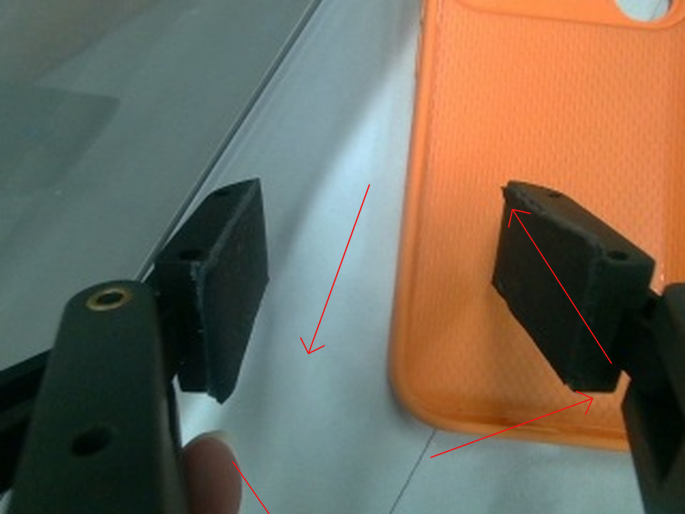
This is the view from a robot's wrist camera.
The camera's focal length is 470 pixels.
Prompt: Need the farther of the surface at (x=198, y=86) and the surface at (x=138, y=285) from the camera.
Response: surface at (x=198, y=86)

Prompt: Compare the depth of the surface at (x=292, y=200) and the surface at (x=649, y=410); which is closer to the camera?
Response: surface at (x=649, y=410)

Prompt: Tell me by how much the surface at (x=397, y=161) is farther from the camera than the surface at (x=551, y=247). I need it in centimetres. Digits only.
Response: 4

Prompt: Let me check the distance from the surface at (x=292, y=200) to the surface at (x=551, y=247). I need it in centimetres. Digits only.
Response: 6

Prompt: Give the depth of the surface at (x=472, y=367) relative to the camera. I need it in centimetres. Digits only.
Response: 11

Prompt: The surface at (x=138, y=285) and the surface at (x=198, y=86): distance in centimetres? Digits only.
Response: 7

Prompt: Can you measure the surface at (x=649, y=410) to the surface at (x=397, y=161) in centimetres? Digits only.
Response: 8

